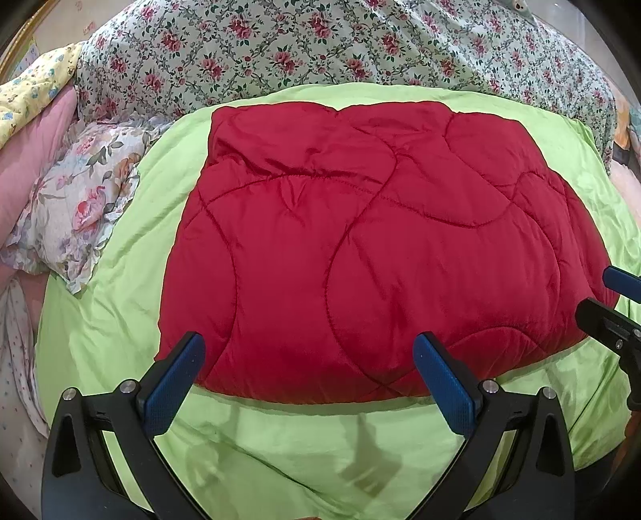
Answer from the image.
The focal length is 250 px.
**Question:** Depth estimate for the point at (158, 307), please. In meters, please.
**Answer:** Roughly 0.258 meters.

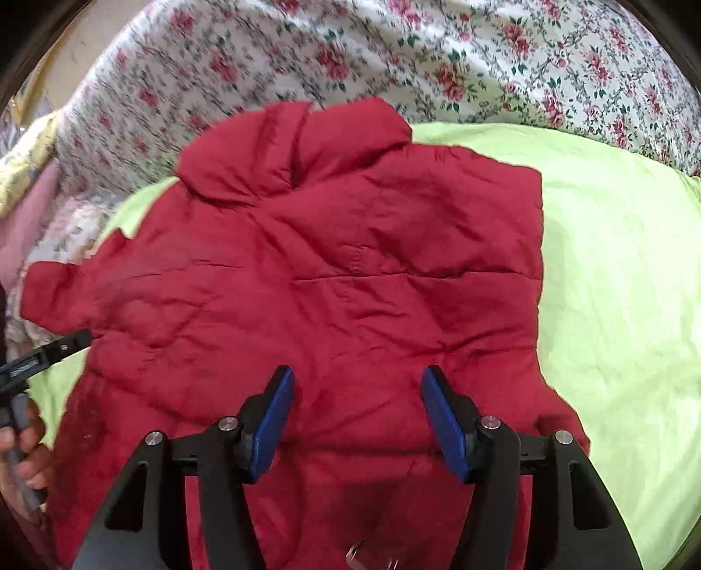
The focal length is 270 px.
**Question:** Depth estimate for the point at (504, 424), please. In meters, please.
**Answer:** Roughly 0.070 meters.

